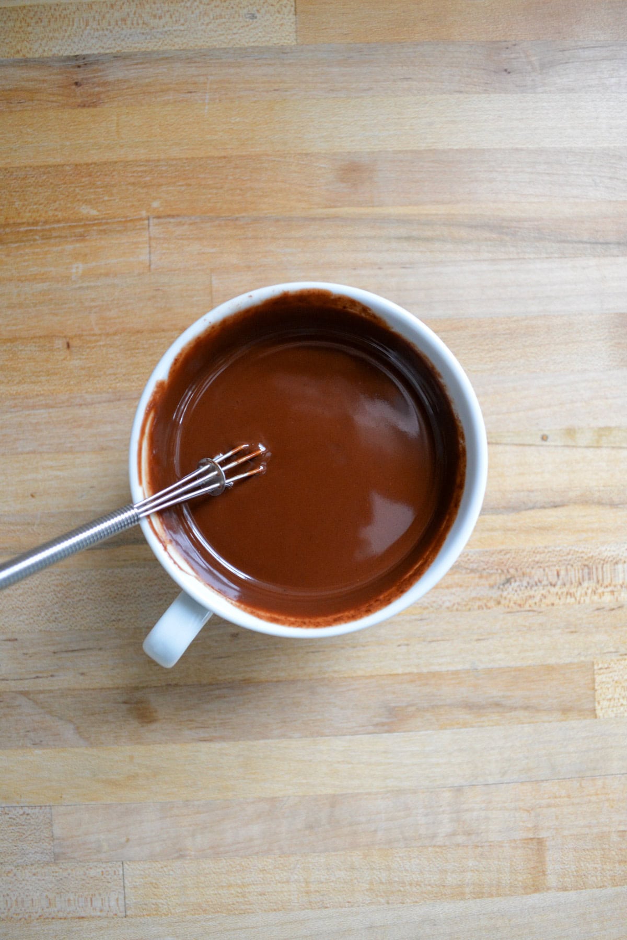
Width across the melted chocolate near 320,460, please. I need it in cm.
~9.7 cm
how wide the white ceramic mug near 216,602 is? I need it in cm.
~10.3 cm
